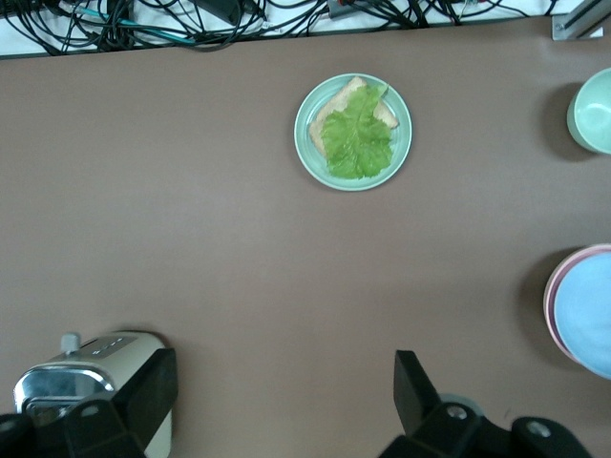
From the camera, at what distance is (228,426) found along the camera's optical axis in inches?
26.79

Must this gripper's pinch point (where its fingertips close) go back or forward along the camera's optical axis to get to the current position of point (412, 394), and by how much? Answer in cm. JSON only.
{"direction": "back", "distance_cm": 4.3}

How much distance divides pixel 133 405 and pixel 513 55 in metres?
0.751

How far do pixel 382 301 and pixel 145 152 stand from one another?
0.509 metres

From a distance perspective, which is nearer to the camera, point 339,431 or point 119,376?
point 119,376

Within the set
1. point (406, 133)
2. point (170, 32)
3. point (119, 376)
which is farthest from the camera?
point (170, 32)

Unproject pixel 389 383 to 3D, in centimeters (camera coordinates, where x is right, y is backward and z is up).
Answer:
(14.4, -65.8, -26.8)

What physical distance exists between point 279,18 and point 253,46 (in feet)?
0.223

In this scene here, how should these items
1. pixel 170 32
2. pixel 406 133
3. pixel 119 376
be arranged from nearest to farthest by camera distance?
pixel 119 376, pixel 406 133, pixel 170 32

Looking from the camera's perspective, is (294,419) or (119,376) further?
(294,419)

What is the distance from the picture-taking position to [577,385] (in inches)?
25.16

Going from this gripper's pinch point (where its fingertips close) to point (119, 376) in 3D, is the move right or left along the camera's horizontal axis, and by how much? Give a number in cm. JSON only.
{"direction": "left", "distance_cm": 26.5}

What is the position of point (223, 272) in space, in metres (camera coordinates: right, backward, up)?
(-0.154, -0.674, -0.072)

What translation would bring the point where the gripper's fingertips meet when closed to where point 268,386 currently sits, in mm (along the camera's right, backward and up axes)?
(-62, -509, -219)

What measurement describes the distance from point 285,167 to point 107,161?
1.099 ft

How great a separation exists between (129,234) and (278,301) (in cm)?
30.4

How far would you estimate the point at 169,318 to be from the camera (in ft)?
2.240

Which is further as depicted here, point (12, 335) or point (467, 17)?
point (12, 335)

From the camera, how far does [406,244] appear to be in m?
0.651

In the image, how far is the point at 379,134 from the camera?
61.8 cm

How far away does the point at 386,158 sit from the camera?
633 millimetres

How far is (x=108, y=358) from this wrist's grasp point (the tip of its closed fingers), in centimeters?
49.8

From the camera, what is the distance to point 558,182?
24.88 inches

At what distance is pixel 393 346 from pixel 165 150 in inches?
21.45

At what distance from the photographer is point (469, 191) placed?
642 millimetres

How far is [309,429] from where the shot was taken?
67.0 centimetres

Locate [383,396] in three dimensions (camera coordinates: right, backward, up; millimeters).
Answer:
(134, -659, -293)
